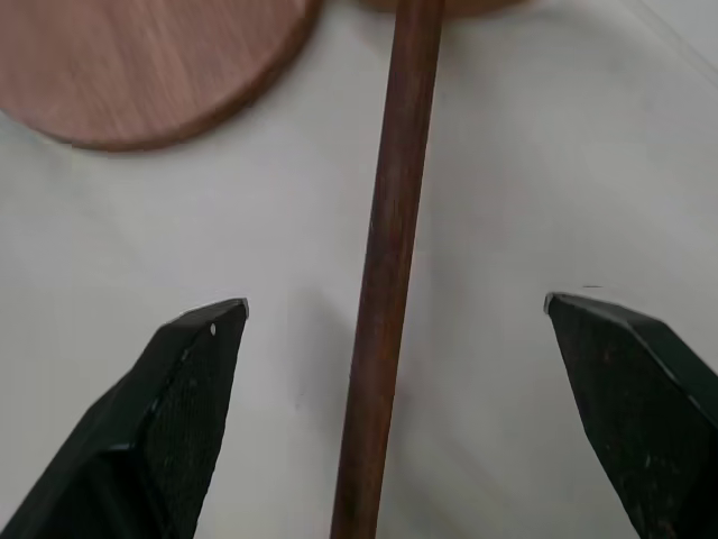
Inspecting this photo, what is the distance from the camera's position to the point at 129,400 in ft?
0.201

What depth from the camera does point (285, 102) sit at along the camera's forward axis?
15.8 cm

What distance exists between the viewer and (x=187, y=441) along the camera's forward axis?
0.225ft

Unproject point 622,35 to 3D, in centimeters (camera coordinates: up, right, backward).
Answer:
(8.0, 9.2, -14.9)

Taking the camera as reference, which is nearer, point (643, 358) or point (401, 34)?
point (643, 358)

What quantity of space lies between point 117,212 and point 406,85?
11.5cm

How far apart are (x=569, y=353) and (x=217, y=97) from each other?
13.4 cm

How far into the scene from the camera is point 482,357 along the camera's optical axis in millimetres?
129

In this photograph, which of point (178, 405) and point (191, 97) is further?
point (191, 97)

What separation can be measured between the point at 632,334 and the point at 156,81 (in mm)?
161

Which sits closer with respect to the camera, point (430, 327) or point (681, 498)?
point (681, 498)

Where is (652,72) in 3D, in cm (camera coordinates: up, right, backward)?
(6.6, 10.1, -14.8)

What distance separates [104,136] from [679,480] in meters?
0.180

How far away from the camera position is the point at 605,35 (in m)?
0.149

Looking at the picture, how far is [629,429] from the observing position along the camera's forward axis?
7.0cm

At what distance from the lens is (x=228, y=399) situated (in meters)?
0.089

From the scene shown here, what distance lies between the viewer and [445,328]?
13.2cm
